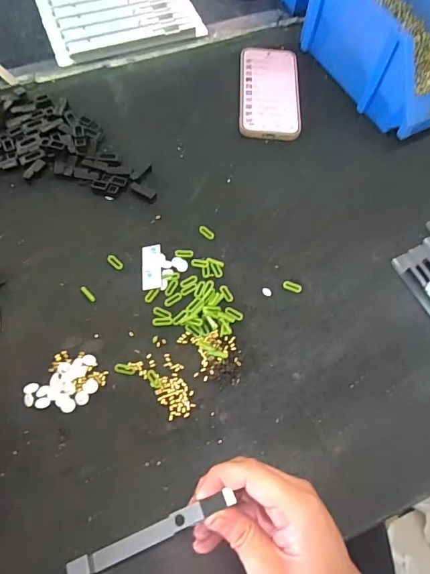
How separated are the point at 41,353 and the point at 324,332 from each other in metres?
0.275

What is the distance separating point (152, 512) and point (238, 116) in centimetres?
45.9

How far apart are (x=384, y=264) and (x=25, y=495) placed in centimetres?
40.8

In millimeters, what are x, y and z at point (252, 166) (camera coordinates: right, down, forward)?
(46, -146, 483)

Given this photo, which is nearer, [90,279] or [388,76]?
[90,279]

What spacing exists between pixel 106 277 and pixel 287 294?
189 millimetres

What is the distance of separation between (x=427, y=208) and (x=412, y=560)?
88.5 centimetres

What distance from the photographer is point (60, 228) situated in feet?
1.419

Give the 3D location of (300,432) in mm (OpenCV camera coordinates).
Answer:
(76, 130, 355)

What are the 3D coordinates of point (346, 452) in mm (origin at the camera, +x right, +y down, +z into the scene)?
(116, 146, 349)

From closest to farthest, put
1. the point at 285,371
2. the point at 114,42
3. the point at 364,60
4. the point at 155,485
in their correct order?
1. the point at 155,485
2. the point at 285,371
3. the point at 364,60
4. the point at 114,42

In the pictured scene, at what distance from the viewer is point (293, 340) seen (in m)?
0.392

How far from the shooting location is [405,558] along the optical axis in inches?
36.62

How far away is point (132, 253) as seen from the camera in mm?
425

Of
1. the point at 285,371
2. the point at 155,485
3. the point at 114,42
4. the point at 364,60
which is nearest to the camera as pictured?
the point at 155,485

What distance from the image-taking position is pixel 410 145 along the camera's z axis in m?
0.512

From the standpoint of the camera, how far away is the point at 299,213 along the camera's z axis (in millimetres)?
453

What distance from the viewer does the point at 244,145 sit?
0.499 metres

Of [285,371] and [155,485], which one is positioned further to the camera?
[285,371]

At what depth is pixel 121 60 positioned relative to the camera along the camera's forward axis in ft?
1.794

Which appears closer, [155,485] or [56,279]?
[155,485]

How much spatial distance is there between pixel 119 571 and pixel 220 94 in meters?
0.540

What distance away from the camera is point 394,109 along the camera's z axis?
1.570ft
